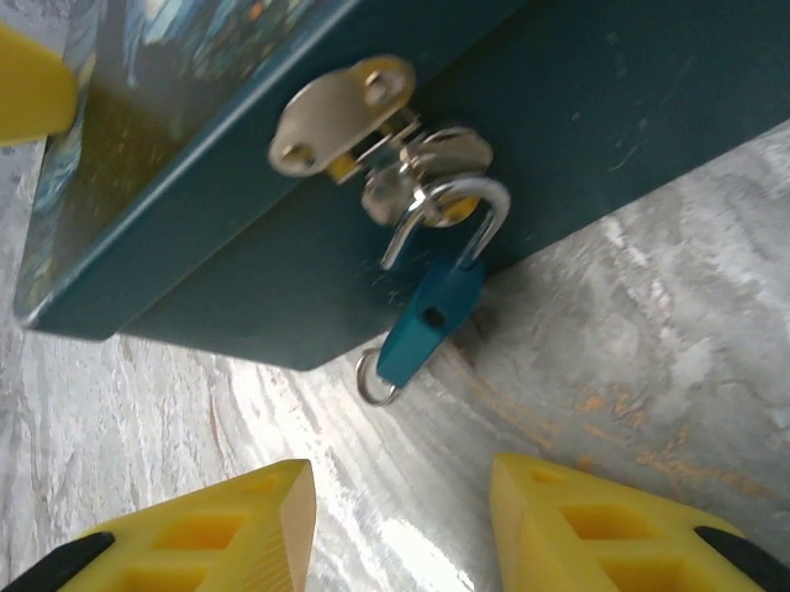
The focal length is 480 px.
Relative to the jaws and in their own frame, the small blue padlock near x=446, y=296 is 0.9 centimetres to the right, 3.1 centimetres up and 1.8 centimetres forward.
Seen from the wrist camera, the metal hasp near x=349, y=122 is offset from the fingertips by 0.7 centimetres to the left.
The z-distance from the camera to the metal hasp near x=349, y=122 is 6.2 centimetres.
